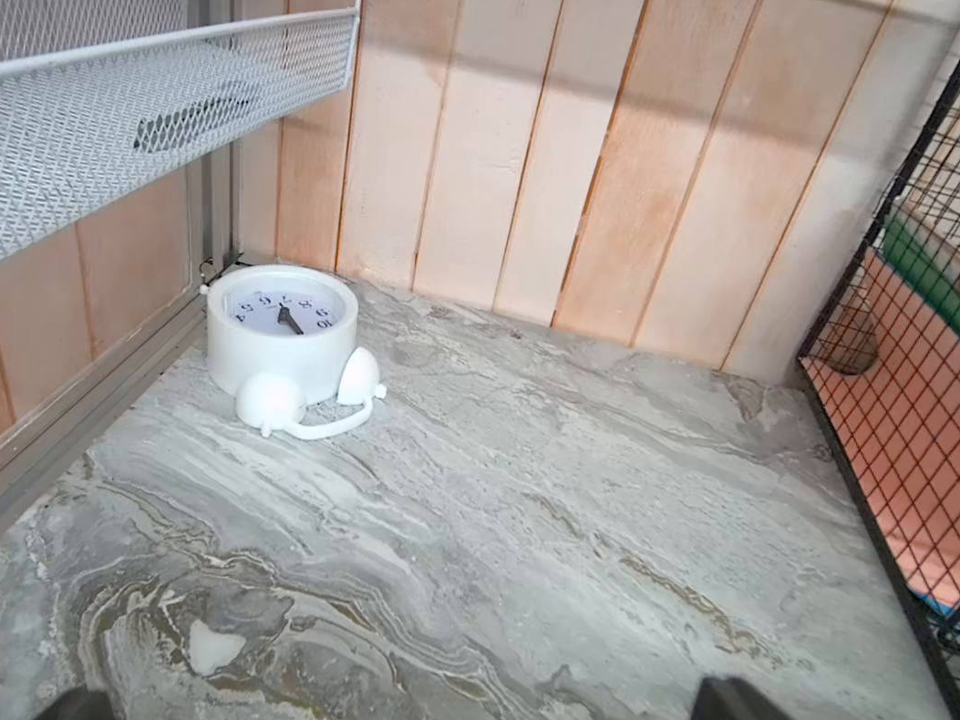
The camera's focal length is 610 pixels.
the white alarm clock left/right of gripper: left
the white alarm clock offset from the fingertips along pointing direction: 228 mm
